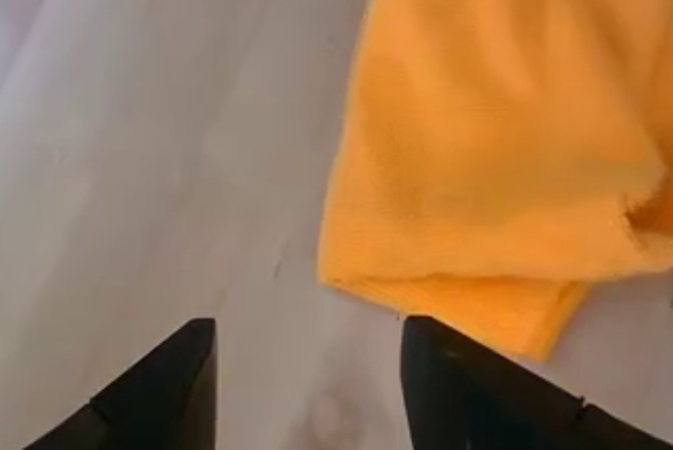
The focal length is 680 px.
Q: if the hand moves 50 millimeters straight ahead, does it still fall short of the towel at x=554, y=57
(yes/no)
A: yes
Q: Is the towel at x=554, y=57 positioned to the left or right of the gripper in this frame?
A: right
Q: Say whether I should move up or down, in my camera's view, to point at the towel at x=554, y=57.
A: up
